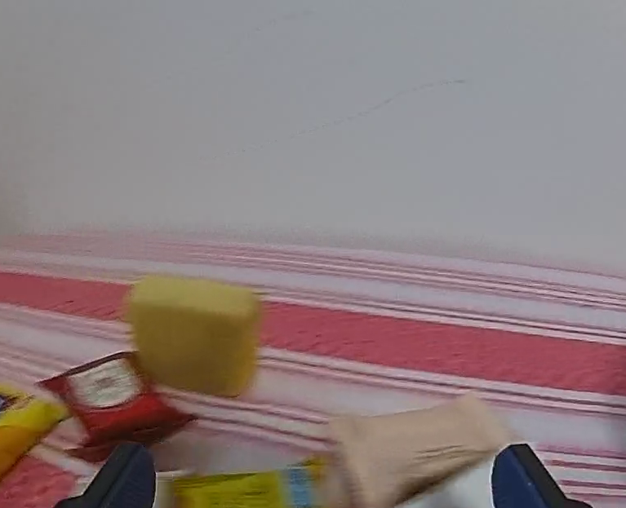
Question: Give me the depth of the spot at pixel (467, 214). Answer in a sentence.
Answer: Relative to the camera, the spot at pixel (467, 214) sits at a depth of 39.7 cm.

Question: Distance of the spot at pixel (160, 77) from the lens? Answer in a sentence.
Answer: The z-distance from the camera to the spot at pixel (160, 77) is 40.2 cm.

Question: How much distance lies between the spot at pixel (499, 105) and the spot at pixel (574, 327), point to point? Answer in a sentence.
Answer: Measured point to point, the spot at pixel (499, 105) and the spot at pixel (574, 327) are 17.3 cm apart.

Question: Now determine: the spot at pixel (335, 193) or the spot at pixel (574, 327), which is farther from the camera? Answer in a sentence.
Answer: Between the spot at pixel (335, 193) and the spot at pixel (574, 327), the more distant from the lens is the spot at pixel (335, 193).

Question: nearer the camera? the spot at pixel (499, 105) or the spot at pixel (119, 243)
Answer in a sentence.
Answer: Between the spot at pixel (119, 243) and the spot at pixel (499, 105), the nearer to the camera turns out to be the spot at pixel (499, 105).

Question: How far from the camera would you say the spot at pixel (366, 103) is? Answer in a sentence.
Answer: The distance between the camera and the spot at pixel (366, 103) comes out to 37.7 cm.

